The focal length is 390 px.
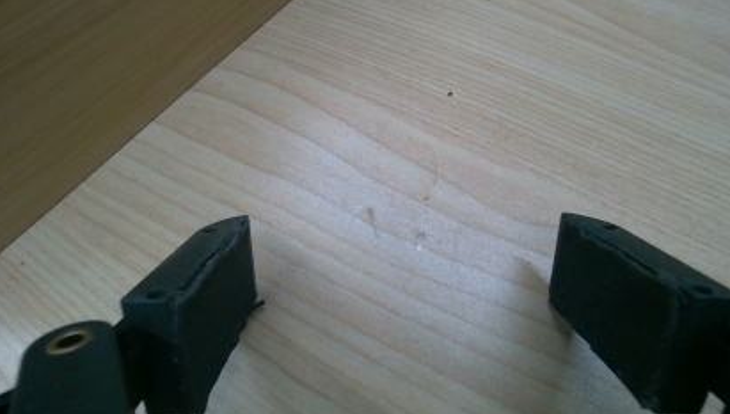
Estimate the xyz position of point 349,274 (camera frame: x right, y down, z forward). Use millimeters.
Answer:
(-4, 18, 105)

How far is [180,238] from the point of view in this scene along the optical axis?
0.361 ft

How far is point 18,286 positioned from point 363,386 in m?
0.095

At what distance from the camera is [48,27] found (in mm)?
95

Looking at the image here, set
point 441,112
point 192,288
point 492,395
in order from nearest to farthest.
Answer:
point 192,288, point 492,395, point 441,112

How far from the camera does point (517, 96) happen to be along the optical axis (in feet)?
0.445

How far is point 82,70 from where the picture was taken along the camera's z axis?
0.105 metres

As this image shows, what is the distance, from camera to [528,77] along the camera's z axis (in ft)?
0.460

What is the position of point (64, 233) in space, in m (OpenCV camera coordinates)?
(-0.086, 0.008, 0.111)

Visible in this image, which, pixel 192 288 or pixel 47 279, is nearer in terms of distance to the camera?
pixel 192 288

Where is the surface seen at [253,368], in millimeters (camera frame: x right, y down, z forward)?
(-27, 39, 94)

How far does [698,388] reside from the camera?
60 mm

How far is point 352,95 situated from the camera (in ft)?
0.448

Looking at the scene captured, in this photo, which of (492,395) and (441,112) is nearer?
(492,395)

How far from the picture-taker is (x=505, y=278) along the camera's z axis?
0.341ft

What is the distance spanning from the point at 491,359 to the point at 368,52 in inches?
4.50

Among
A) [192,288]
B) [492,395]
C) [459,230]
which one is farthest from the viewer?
[459,230]

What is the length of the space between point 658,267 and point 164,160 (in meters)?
0.130

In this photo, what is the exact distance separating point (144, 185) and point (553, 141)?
131 mm

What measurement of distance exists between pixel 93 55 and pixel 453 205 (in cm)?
10.9

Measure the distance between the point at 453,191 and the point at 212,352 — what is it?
3.12 inches

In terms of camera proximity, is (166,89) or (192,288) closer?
(192,288)

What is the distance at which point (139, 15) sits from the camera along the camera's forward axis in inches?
4.40
